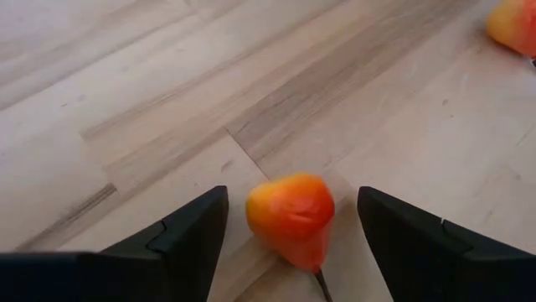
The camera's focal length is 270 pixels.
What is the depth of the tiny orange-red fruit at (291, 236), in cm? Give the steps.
True size: about 2.5 cm
Edges: (256, 236), (328, 238)
Apparent size = sqrt((328 - 256)^2 + (238 - 236)^2) = 72 px
Distance = focal length * true size / apparent size = 270 * 2.5 / 72 = 9.4 cm
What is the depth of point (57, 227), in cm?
10.5
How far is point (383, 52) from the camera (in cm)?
14.7
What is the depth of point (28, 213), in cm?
10.6
